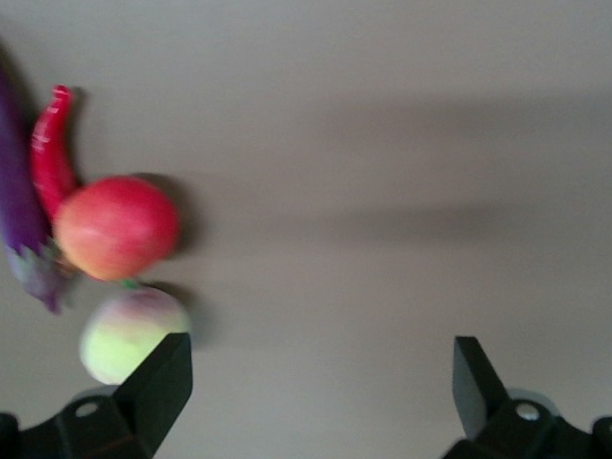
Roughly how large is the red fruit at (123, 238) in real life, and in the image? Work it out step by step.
Real size ≈ 7.4 cm
Edge pixels: (91, 185), (143, 269)
Size in pixels = √((143 − 91)² + (269 − 185)²) = 99 px
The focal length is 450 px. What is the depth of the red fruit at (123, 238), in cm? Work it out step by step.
Distance from the camera = focal length × real size ÷ size in pixels = 450 × 7.4 ÷ 99 = 33.6 cm
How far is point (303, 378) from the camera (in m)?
0.432
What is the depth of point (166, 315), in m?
0.368
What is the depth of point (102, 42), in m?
0.332
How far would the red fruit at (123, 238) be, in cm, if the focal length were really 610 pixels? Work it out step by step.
Distance from the camera = focal length × real size ÷ size in pixels = 610 × 7.4 ÷ 99 = 45.6 cm
